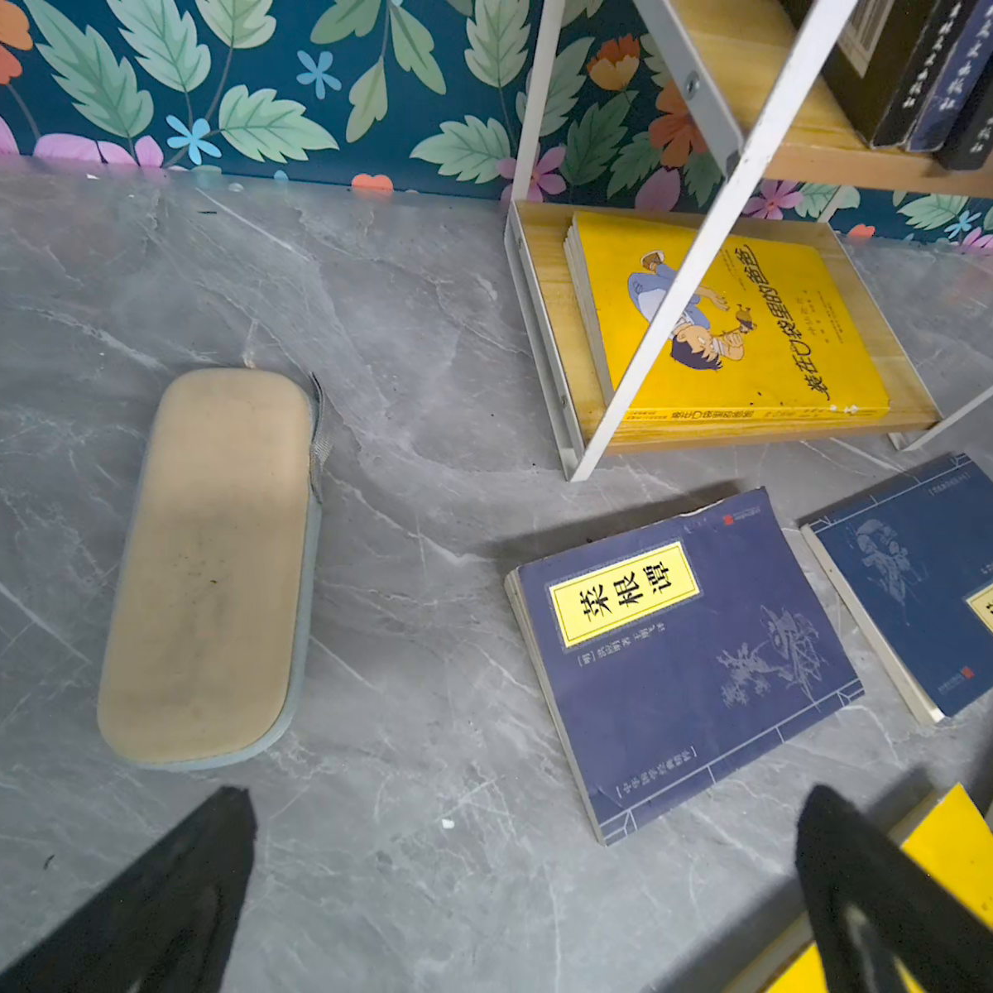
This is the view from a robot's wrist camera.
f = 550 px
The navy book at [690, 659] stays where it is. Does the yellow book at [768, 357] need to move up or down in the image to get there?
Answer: down
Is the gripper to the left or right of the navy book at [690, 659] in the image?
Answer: left
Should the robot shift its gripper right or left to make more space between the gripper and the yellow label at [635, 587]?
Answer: left
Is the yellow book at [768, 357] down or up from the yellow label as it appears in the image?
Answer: up
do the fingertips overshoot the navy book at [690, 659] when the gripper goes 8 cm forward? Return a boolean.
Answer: False
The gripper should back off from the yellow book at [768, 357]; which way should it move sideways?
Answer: left
